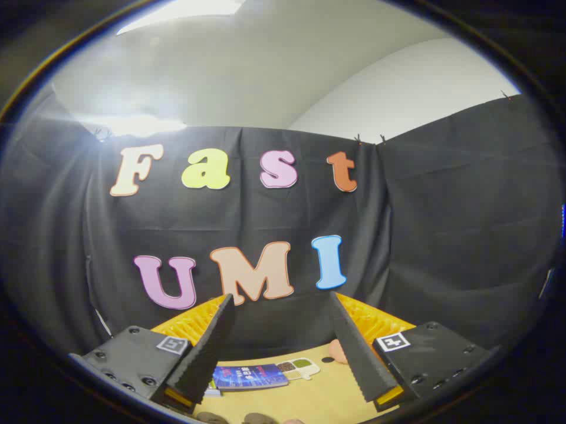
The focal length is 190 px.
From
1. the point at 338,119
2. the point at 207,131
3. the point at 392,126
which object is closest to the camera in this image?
the point at 207,131

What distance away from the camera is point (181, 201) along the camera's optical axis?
818 mm

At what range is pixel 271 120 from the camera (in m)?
2.850

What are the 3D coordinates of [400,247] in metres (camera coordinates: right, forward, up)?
(0.725, 1.017, -0.241)

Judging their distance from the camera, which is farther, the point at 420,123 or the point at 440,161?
the point at 420,123

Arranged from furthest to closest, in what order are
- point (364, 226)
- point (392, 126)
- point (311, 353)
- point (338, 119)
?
point (338, 119) → point (392, 126) → point (364, 226) → point (311, 353)

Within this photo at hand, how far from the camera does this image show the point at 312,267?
93.4 cm

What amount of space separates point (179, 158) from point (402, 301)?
5.172 ft

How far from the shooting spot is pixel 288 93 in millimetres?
2189

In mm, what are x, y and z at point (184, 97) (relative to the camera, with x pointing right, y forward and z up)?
(-1412, 2031, 1905)

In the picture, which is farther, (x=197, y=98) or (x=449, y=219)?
(x=197, y=98)

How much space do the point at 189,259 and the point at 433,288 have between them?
4.160ft

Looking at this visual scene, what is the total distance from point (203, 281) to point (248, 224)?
0.375 metres

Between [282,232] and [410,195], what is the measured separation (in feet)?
2.686

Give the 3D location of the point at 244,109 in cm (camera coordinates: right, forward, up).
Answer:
(-59.5, 253.2, 179.8)

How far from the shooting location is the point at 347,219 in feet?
3.505

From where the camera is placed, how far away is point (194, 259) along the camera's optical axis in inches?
30.64

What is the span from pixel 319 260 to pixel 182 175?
33.37 inches

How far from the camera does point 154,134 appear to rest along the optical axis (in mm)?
836

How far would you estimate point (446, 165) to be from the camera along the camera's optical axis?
754 millimetres

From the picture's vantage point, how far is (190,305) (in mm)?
725

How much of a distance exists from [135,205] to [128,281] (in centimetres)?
43.0
